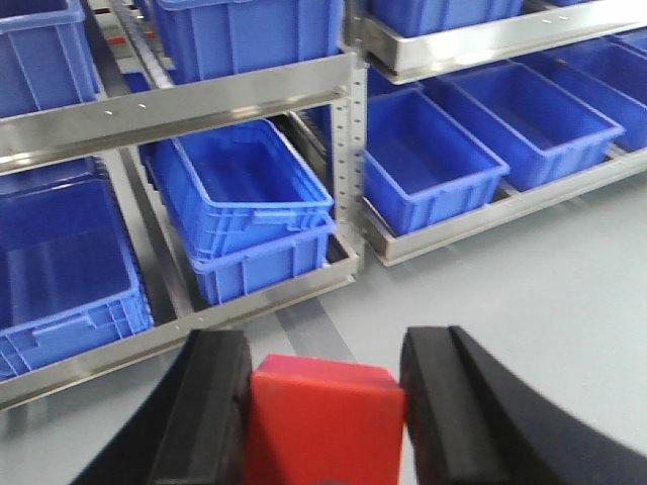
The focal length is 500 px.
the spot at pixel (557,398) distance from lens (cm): 120
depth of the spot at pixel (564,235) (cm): 173
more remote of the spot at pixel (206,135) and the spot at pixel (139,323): spot at pixel (206,135)
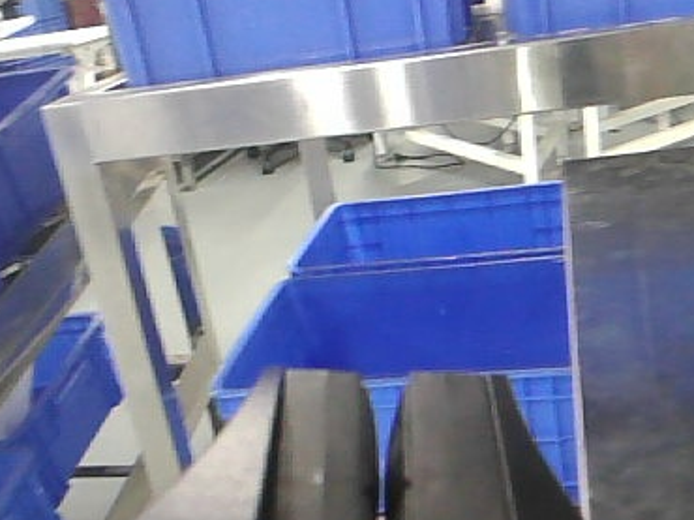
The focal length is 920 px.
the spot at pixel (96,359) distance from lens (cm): 158
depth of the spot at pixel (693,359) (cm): 44
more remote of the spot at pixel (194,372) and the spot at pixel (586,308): spot at pixel (194,372)
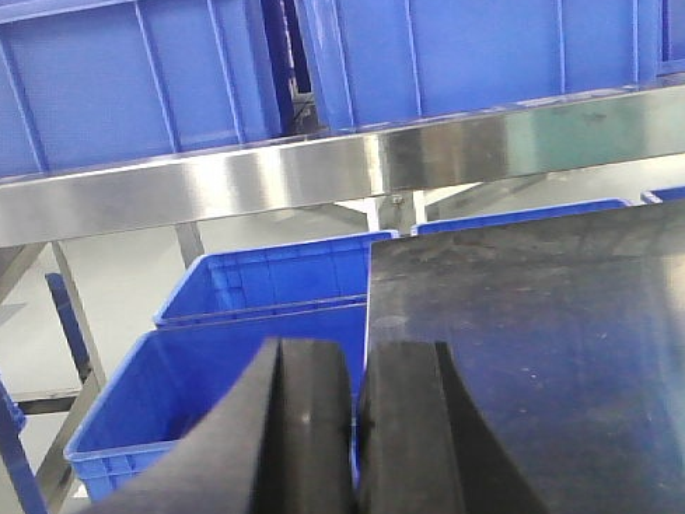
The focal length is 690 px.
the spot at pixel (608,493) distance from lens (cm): 31
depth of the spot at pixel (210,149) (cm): 66
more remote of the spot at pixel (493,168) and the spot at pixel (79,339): spot at pixel (79,339)
